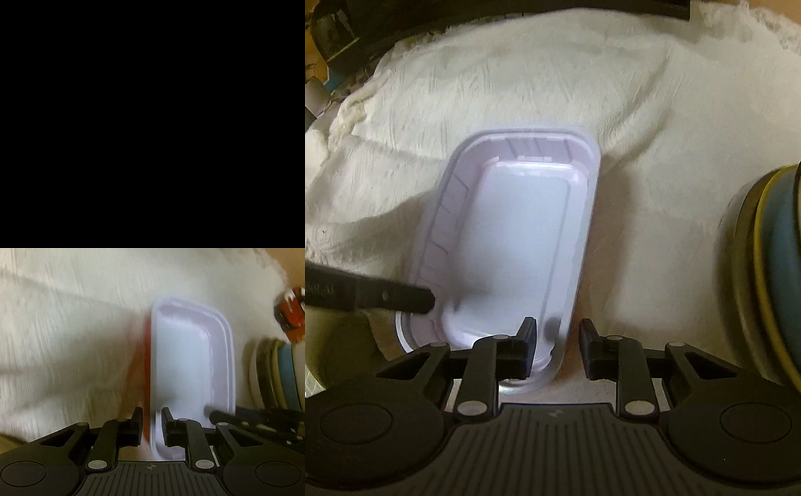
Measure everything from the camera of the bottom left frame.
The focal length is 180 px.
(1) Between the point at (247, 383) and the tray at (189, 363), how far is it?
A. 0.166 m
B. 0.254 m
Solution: A
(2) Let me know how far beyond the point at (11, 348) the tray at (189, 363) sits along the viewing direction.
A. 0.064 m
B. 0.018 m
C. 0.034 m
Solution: A
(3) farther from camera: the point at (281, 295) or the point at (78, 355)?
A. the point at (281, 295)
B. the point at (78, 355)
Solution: A
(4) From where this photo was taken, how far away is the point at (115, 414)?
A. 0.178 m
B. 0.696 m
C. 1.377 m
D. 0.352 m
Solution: A
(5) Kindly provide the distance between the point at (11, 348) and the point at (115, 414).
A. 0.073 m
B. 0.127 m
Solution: B
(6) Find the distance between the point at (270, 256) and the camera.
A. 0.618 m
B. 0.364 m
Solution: B
